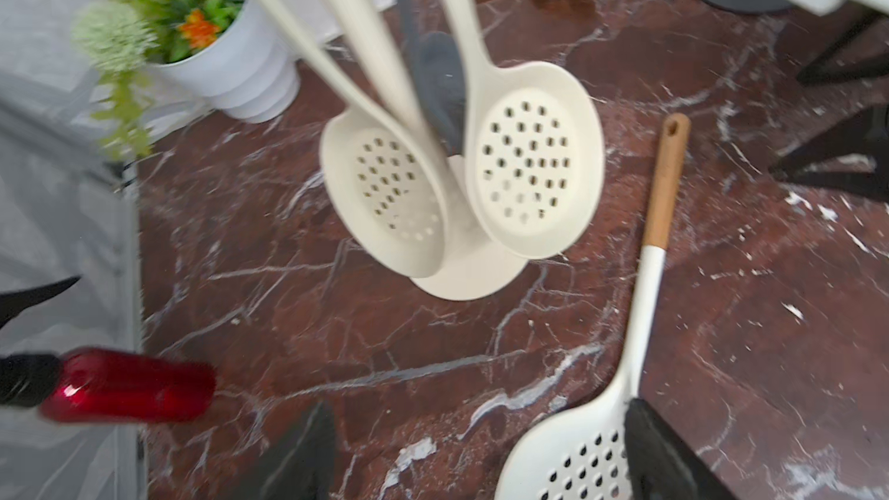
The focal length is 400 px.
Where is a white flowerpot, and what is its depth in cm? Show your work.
Location: (243, 71)
Edges: (211, 45), (263, 121)
Apparent span = √((263 - 211)² + (121 - 45)²) = 92 px
Real span ≈ 10.3 cm
Depth = focal length · real span / apparent span = 400 · 10.3 / 92 = 44.8 cm
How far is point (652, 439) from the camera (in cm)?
7.8
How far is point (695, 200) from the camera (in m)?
0.342
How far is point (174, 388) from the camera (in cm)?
32.4
